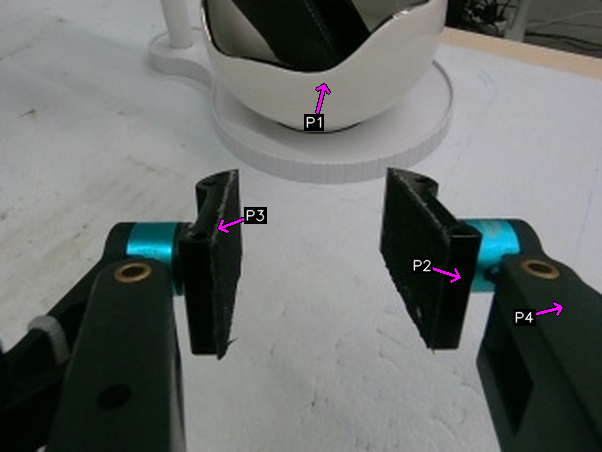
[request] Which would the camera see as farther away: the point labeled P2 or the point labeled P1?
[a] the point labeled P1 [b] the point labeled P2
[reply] a
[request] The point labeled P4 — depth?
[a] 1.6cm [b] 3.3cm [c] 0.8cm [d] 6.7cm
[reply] d
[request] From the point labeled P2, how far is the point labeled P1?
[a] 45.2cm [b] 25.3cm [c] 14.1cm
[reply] c
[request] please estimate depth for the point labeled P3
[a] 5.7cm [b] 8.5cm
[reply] b
